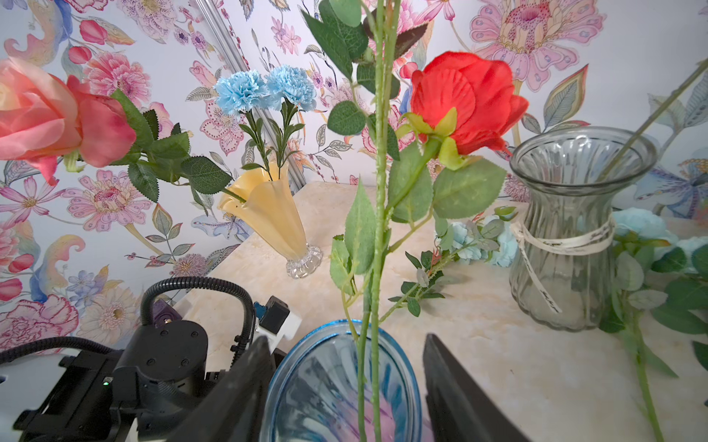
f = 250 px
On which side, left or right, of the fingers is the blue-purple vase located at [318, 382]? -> Left.
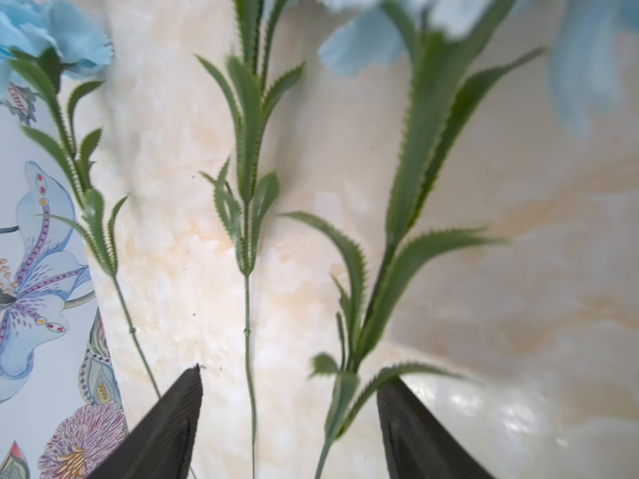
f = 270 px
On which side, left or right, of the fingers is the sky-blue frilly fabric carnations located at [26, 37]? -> Left.
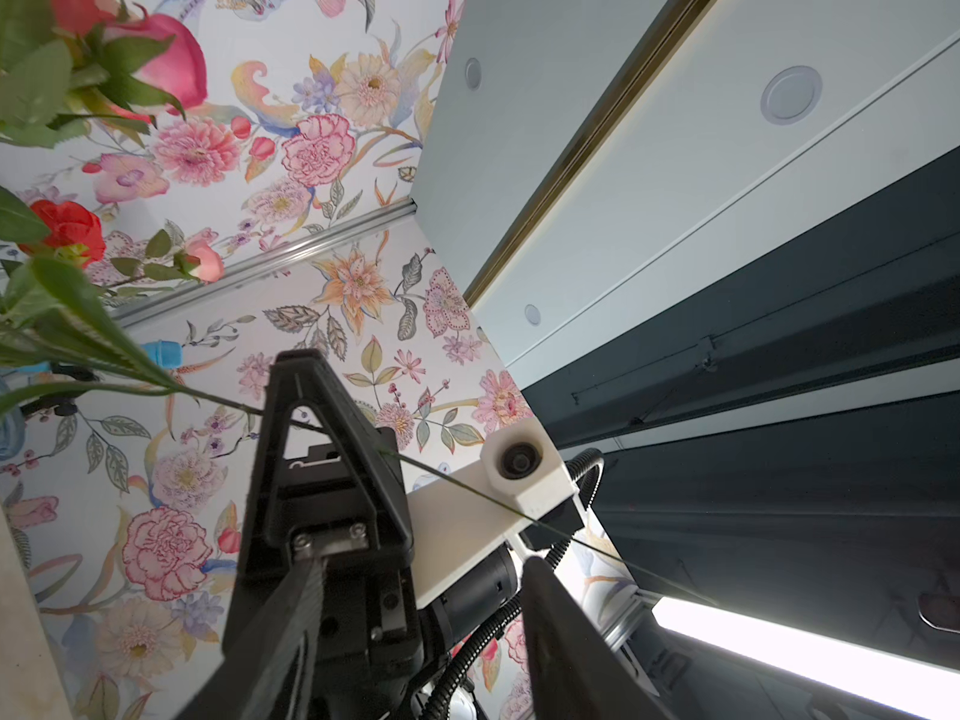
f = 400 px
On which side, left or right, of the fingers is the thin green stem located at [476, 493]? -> Right.
